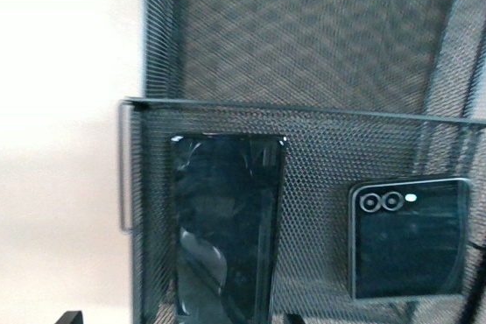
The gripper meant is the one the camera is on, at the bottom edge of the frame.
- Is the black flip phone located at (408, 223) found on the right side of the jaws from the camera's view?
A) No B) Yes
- B
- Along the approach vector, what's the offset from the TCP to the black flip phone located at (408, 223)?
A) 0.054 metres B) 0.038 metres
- A
